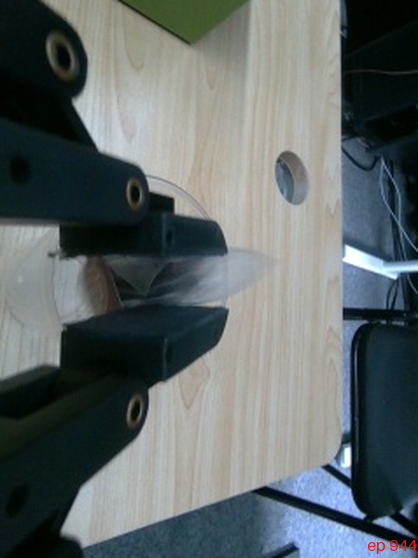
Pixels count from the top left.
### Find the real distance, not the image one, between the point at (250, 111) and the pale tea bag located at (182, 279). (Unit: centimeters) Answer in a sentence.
As the crow flies, the point at (250, 111) to the pale tea bag located at (182, 279) is 25.4 centimetres.

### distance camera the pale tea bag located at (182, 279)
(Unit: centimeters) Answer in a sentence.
From the viewpoint of this photo, the pale tea bag located at (182, 279) is 9.9 centimetres away.

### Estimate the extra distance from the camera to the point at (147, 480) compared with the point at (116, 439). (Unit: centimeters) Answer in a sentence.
The camera's distance to the point at (147, 480) is greater than its distance to the point at (116, 439) by 16.4 centimetres.

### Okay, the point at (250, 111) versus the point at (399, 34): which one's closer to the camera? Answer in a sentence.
Measured from the camera, the closer of the point at (250, 111) and the point at (399, 34) is the point at (250, 111).

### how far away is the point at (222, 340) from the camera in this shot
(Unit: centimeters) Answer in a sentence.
The image puts the point at (222, 340) at a depth of 27.4 centimetres.

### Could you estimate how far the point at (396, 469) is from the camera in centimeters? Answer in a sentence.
The point at (396, 469) sits 78.9 centimetres from the camera.

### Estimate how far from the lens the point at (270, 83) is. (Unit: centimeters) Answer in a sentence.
The depth of the point at (270, 83) is 32.6 centimetres.

